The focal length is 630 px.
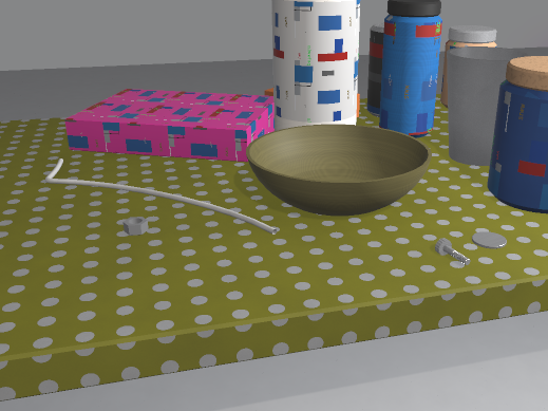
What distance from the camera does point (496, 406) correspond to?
1321 millimetres

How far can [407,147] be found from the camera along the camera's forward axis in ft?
1.863

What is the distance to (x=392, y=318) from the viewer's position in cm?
40.6

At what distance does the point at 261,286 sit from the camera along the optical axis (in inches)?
16.53

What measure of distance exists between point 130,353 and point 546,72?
0.365 meters

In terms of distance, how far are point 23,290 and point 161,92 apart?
1.356ft

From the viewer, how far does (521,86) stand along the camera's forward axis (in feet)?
1.630

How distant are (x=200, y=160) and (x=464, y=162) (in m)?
0.271

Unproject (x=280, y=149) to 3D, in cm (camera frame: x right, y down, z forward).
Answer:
(0.6, -5.2, 58.7)

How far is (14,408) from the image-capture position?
137.4cm

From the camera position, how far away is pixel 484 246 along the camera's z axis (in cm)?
46.3

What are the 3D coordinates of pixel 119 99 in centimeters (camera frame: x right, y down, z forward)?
(-17.9, -12.3, 75.6)

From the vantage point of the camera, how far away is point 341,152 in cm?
60.3

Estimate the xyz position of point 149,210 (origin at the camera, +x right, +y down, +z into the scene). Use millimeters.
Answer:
(-104, 5, 541)

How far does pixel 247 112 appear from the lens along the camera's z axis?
0.697 m
